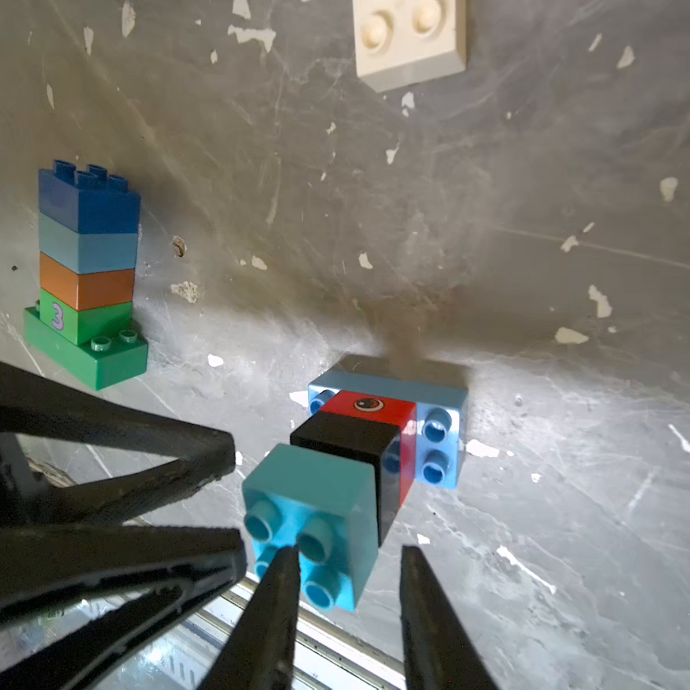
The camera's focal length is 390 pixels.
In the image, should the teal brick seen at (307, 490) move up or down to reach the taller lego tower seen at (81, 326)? up
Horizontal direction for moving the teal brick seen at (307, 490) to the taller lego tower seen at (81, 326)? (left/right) left
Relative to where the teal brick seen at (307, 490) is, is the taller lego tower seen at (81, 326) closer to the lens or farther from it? farther
